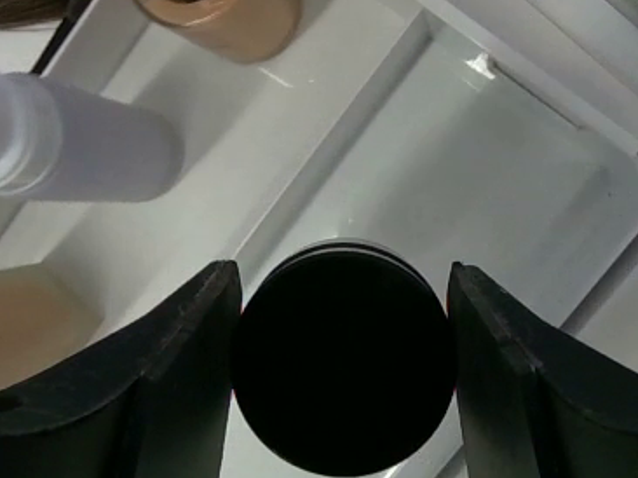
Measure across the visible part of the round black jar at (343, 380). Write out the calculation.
Actual size ≈ 4.5 cm
Edge pixels: (343, 241), (343, 477)
Apparent size = 477 - 241 = 236 px
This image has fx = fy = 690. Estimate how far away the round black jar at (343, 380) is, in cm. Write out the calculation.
Distance = focal length · actual size / apparent size = 690 · 4.5 / 236 = 13.2 cm
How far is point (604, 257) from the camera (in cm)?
17.8
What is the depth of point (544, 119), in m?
0.209
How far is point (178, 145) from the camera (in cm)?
22.5
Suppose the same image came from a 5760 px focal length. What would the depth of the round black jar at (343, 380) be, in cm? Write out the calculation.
Distance = focal length · actual size / apparent size = 5760 · 4.5 / 236 = 109.8 cm
